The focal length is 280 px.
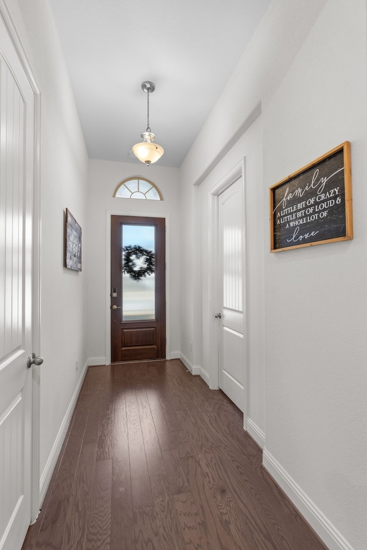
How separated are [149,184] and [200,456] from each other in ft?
11.9

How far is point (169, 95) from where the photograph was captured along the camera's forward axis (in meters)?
2.68

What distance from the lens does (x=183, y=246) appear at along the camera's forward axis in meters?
4.04

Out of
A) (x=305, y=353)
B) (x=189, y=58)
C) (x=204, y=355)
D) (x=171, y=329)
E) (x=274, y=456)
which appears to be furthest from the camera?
(x=171, y=329)

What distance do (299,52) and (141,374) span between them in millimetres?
3459

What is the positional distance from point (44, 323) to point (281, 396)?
148 cm

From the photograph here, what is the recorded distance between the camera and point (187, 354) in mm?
3865

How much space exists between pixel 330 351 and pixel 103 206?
11.8ft

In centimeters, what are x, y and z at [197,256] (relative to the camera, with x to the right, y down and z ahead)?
(18, -24, 351)

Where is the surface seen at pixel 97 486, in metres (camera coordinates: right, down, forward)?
(-0.52, 1.26, 1.66)

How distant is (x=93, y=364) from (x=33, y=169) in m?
3.16

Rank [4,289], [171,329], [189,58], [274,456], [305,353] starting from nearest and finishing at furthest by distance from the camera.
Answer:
[4,289], [305,353], [274,456], [189,58], [171,329]

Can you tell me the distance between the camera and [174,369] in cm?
376

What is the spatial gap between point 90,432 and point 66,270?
1.34 meters

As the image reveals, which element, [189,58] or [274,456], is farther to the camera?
[189,58]

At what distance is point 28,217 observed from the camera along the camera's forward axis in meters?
1.35

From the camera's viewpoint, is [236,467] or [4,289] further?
[236,467]

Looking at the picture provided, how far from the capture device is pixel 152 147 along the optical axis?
264 centimetres

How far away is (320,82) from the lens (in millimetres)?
1339

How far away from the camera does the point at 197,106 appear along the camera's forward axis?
2855mm

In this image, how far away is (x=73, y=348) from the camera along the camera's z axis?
2.74m

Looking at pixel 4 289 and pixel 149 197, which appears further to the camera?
pixel 149 197

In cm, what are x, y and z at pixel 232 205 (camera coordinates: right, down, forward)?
(47, -67, 269)
